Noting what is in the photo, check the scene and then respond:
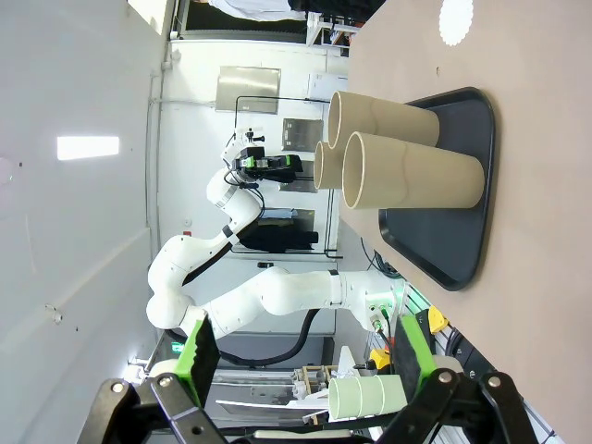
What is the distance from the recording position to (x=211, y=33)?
4.132 metres

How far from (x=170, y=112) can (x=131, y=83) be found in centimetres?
95.6

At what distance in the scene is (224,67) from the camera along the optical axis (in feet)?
13.531

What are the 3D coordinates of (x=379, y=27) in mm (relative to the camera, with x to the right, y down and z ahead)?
(189, -488, 690)

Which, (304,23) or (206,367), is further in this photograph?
(304,23)

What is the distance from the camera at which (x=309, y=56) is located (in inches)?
164.71

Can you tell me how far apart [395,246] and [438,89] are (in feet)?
0.935

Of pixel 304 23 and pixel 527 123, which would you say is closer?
pixel 527 123

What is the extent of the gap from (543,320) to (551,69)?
238 millimetres

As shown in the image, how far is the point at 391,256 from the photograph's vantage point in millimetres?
627

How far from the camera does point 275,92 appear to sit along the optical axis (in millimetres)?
4181

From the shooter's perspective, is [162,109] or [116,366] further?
[162,109]

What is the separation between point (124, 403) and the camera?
3.44 inches

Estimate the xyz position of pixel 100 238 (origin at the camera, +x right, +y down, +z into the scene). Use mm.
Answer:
(-1912, 75, 2811)

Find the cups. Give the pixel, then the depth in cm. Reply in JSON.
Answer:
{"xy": [416, 171], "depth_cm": 33.5}

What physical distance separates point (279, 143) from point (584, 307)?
4.302m

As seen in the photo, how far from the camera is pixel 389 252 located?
0.641m

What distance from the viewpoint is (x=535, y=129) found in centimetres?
26.5
